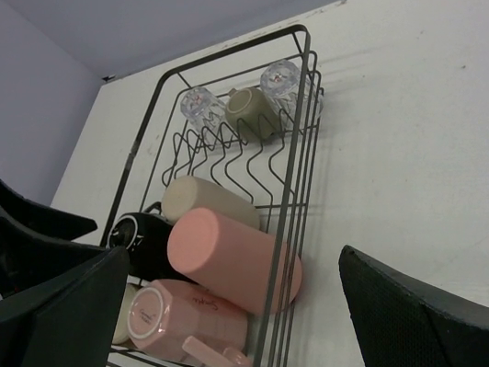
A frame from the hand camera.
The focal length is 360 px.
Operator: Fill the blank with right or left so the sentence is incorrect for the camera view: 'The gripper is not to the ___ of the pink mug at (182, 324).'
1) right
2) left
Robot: 1
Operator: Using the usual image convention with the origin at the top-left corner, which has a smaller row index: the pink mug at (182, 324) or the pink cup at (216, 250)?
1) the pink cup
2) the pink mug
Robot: 1
